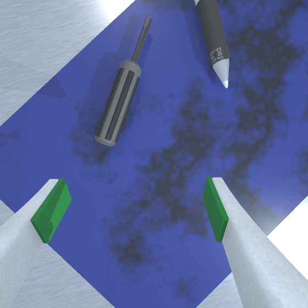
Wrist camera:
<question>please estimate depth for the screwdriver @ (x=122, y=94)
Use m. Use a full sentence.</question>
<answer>Measured from the camera, the screwdriver @ (x=122, y=94) is 0.152 metres away.</answer>
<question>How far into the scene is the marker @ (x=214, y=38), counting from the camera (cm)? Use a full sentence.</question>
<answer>Looking through the camera, the marker @ (x=214, y=38) is about 15.9 centimetres away.</answer>
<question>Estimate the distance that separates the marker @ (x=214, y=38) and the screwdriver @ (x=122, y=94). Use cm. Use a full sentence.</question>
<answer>The straight-line distance between the marker @ (x=214, y=38) and the screwdriver @ (x=122, y=94) is 9.9 centimetres.</answer>
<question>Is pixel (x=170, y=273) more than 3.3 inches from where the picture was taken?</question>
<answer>Yep.</answer>
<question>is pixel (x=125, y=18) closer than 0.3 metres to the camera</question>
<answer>Yep.</answer>
